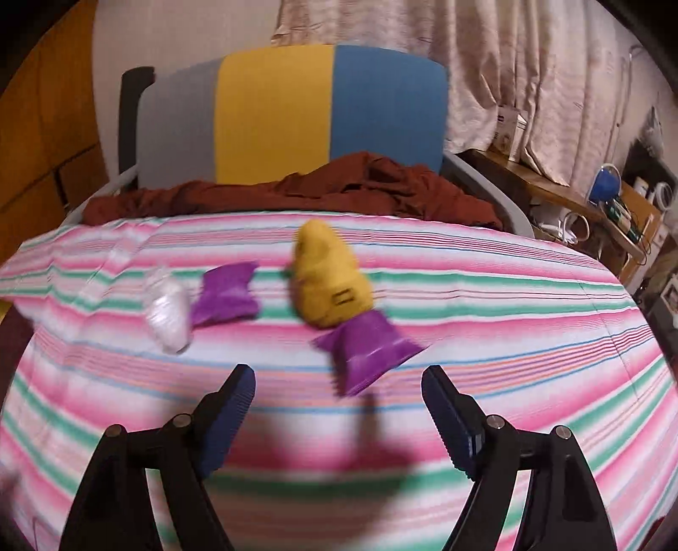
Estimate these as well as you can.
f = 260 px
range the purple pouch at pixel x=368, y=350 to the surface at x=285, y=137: 74.9 centimeters
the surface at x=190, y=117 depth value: 60.5 centimeters
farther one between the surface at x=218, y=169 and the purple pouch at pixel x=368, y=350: the surface at x=218, y=169
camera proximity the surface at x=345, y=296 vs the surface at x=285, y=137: the surface at x=345, y=296
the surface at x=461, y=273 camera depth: 25.2 centimeters
